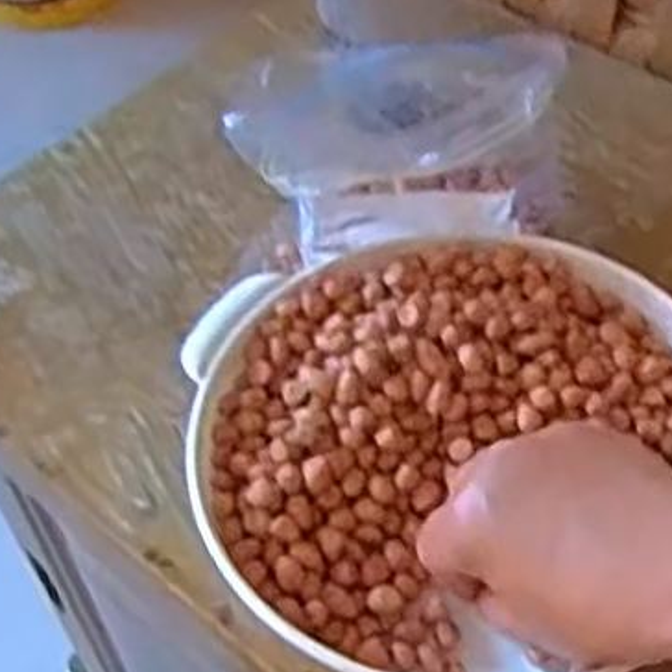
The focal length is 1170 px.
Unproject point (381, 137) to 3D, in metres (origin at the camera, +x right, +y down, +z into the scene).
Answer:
(0.020, -0.086, 0.511)

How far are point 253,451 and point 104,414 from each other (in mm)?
90

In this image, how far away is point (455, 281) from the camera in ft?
1.684

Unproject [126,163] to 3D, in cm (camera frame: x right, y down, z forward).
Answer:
(-11.3, -9.3, 64.0)

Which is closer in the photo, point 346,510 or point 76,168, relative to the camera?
point 346,510

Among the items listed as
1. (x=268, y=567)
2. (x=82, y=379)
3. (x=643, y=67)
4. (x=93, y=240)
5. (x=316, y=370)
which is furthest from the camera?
(x=643, y=67)

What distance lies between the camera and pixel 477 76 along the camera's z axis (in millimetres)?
493

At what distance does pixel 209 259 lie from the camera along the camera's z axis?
584 millimetres

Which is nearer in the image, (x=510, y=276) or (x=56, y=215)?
(x=510, y=276)

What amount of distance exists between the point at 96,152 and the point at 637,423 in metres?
0.338

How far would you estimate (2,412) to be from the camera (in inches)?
20.64

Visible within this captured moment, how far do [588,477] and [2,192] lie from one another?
0.389 metres

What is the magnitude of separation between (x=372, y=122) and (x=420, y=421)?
135 mm

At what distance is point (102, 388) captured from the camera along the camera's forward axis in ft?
1.755

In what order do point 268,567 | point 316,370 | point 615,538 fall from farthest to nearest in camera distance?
point 316,370 > point 268,567 > point 615,538

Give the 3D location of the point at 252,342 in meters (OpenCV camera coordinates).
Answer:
(-0.036, 0.003, 0.500)

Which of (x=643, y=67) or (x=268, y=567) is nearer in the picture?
(x=268, y=567)

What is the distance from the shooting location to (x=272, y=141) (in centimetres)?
50.3

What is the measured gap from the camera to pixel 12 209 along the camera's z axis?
0.617 meters

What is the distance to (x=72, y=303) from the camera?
22.56 inches

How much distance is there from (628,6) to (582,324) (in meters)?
0.250

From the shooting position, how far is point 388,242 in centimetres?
52.7

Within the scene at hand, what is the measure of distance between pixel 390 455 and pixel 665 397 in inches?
4.59
